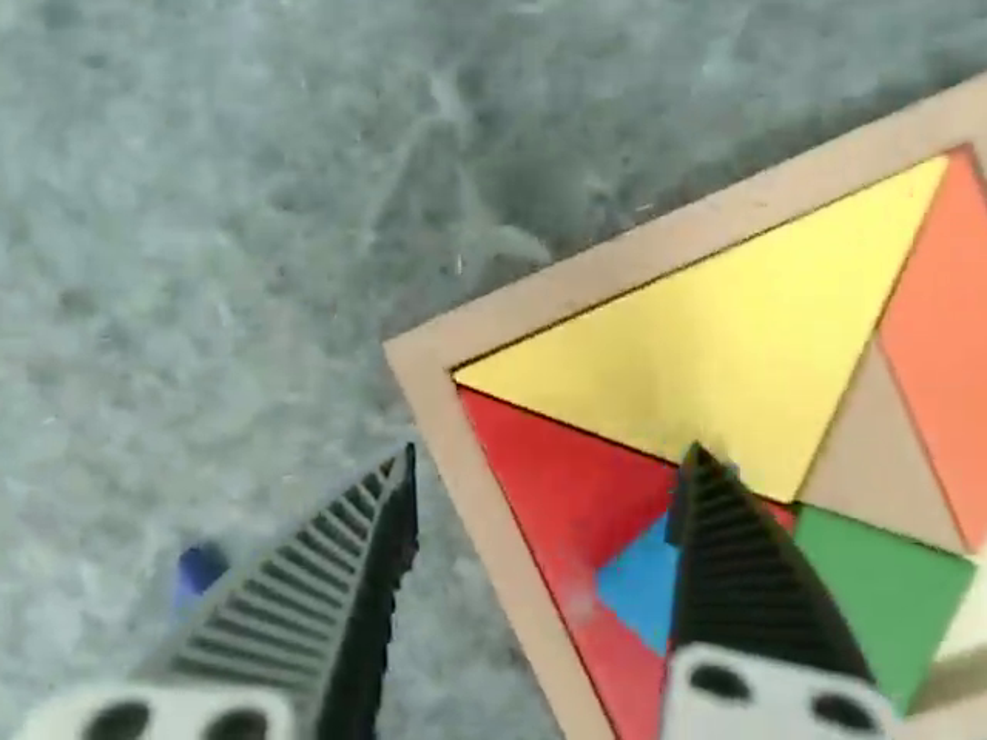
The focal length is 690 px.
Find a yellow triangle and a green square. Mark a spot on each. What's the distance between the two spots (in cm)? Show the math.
Yellow triangle: pixel (731, 355), depth ~ 12.9 cm
Green square: pixel (896, 586), depth ~ 13.4 cm
Difference across the image ~ 5.5 cm
Depth difference = 13.4 - 12.9 = 0.5 cm
Distance = sqrt(difference across the image**2 + depth difference**2) = sqrt(5.5**2 + 0.5**2) = 5.5 cm
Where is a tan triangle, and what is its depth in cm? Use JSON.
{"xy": [872, 477], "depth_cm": 13.1}
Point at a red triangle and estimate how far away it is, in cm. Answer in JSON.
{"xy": [583, 494], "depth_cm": 13.5}
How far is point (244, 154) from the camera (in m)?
0.141
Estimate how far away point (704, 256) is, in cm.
12.7
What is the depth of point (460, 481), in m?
0.137
